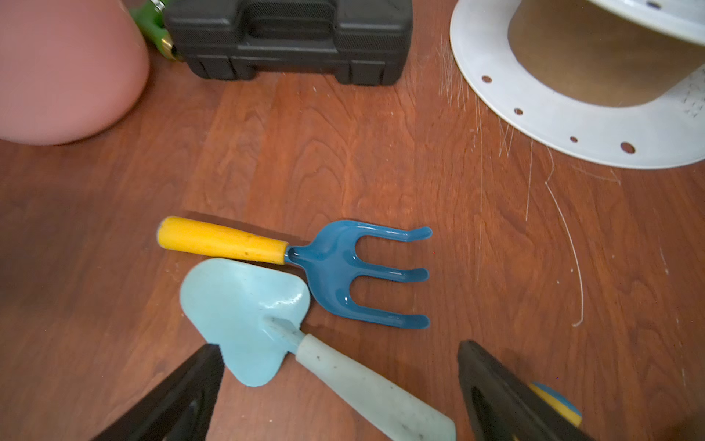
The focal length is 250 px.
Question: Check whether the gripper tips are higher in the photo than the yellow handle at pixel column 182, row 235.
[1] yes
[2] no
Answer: [2]

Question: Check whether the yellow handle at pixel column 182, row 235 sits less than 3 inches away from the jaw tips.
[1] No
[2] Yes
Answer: [1]

